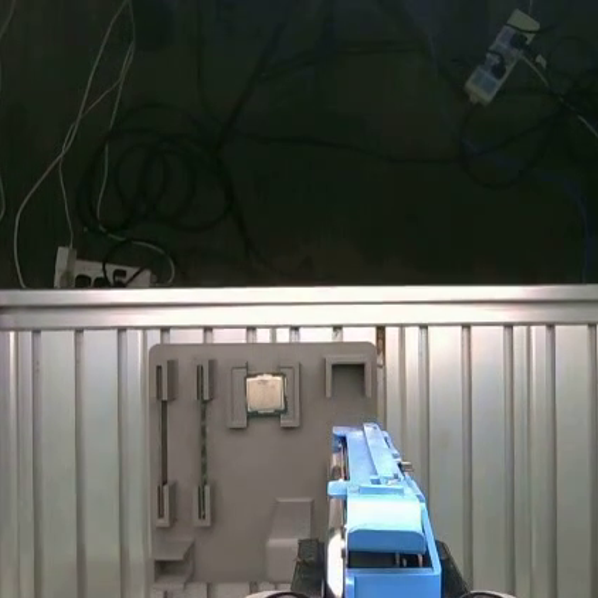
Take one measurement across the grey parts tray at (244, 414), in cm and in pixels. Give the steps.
Real size ≈ 21.5 cm
Opposite edges: (263, 345), (265, 580)
Apparent size = √((265 - 263)² + (580 - 345)²) = 235 px
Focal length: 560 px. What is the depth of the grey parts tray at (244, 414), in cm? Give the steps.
Distance from the camera = focal length × real size / apparent size = 560 × 21.5 / 235 = 51.2 cm
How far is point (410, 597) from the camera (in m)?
0.121
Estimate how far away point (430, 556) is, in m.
0.128
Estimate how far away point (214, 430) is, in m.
0.509
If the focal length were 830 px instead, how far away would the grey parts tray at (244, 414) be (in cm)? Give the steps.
Distance from the camera = focal length × real size / apparent size = 830 × 21.5 / 235 = 75.9 cm
